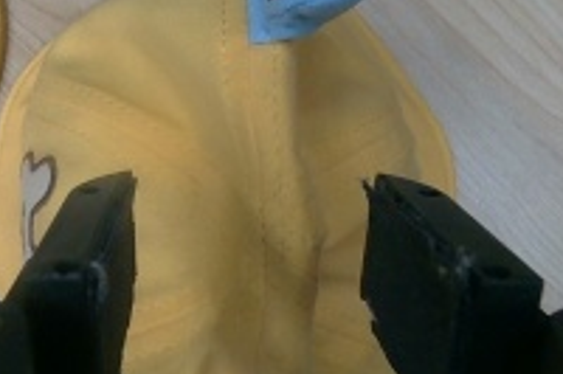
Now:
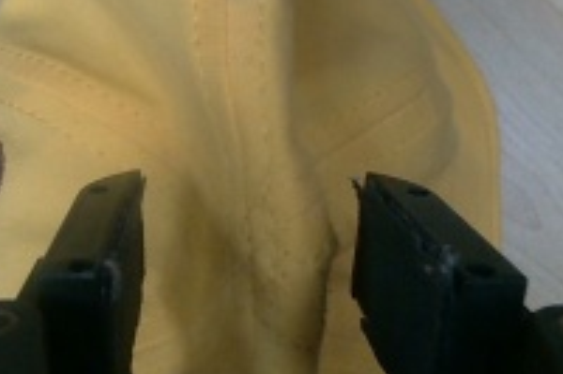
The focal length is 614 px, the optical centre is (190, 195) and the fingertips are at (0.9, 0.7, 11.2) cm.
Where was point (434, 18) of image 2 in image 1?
[403, 79]
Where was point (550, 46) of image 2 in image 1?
[498, 106]
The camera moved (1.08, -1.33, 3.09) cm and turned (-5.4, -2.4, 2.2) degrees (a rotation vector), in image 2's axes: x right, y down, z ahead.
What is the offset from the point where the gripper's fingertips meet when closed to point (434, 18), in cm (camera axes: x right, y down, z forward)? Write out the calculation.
Same point in image 1: (403, 79)
Lens distortion: small, but the parallax is too slight for a reliable depth
Estimated depth ≈ 20.7 cm
Right of the camera = (x − centre x) × depth / focal length = (434 − 190) × 20.7 / 614 = 8.2 cm
Down from the camera = (y − centre y) × depth / focal length = (18 − 195) × 20.7 / 614 = -6.0 cm
Offset = (right, down, depth) − fingertips = (8.2, -6.0, 20.7) − (0.9, 0.7, 11.2) = (7.3, -6.7, 9.5) cm
Between the fingers? no
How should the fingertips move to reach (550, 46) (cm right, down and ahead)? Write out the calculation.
Same point in image 1: (498, 106)
Lens distortion: small
With the camera's turn undone = (498, 106) rotated by (5.4, 2.4, -2.2) degrees = (532, 30)
Disparity in x = 532 − 550 = -18 px
Pixels from centre = 532 − 190 = 342 px
Depth = (focal length × move right − pixels from centre × move ahead) / disparity = (614 × 1.08 − 342 × 3.09) / (-18) = (663.12 − 1056.78) / (-18) = -393.66 / (-18) = 21.9 cm
Right of the camera = (x − centre x) × depth / focal length = (550 − 190) × 21.9 / 614 = 12.8 cm
Down from the camera = (y − centre y) × depth / focal length = (46 − 195) × 21.9 / 614 = -5.3 cm
Offset = (right, down, depth) − fingertips = (12.8, -5.3, 21.9) − (0.9, 0.7, 11.2) = (11.9, -6.0, 10.7) cm
Between the fingers? no
